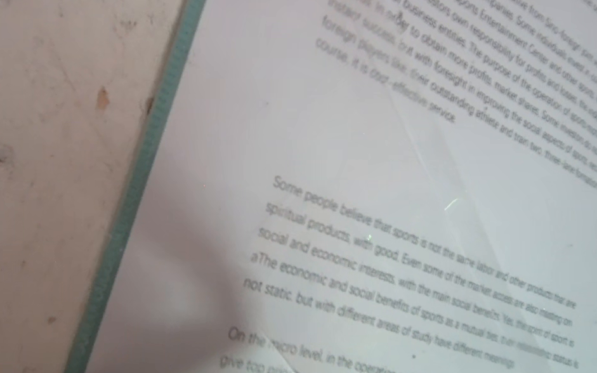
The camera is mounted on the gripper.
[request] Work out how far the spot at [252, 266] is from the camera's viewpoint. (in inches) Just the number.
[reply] 4
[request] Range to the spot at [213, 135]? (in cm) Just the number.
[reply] 10
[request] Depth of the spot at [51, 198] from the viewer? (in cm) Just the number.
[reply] 8
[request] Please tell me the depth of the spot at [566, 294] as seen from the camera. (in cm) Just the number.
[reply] 18
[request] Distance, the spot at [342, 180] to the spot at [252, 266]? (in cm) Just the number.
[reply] 3
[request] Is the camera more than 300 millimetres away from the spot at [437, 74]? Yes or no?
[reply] No.
